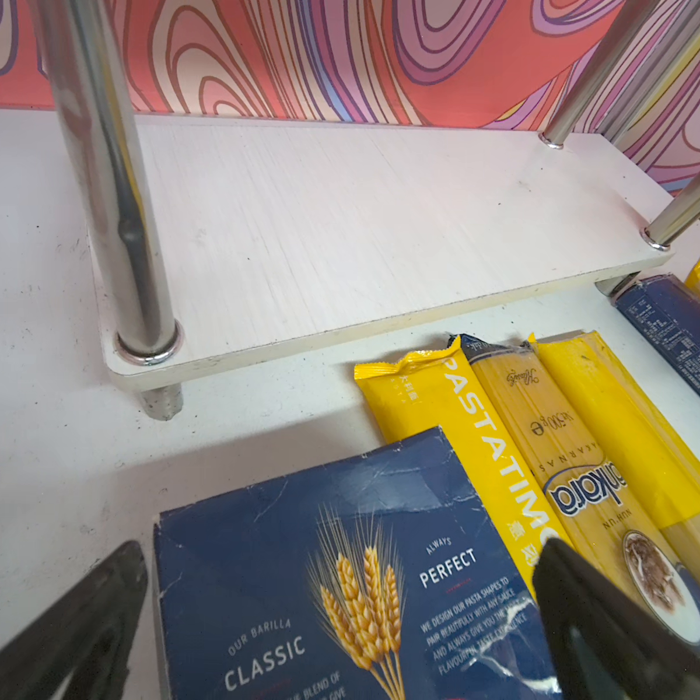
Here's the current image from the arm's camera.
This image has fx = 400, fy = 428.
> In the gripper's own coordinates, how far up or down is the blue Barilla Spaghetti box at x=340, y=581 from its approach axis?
2.4 in down
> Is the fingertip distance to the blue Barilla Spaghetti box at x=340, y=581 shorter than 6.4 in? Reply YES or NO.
YES
